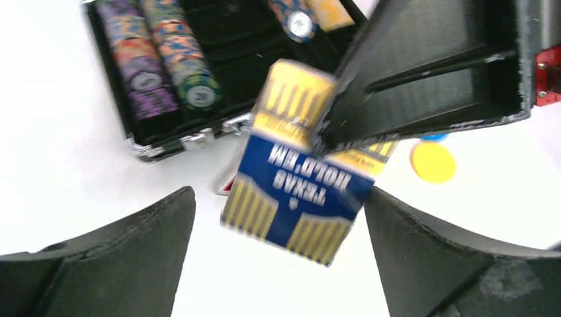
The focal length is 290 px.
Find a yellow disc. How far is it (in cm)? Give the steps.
Pixel: (433, 163)
Opposite edges: (415, 145), (449, 179)
Apparent span = √((449 - 415)² + (179 - 145)²) = 48 px
Physical span ≈ 5.1 cm
Distance = focal length × physical span / apparent span = 290 × 5.1 / 48 = 30.8 cm
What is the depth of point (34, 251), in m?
0.246
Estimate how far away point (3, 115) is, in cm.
29.0
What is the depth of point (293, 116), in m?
0.131
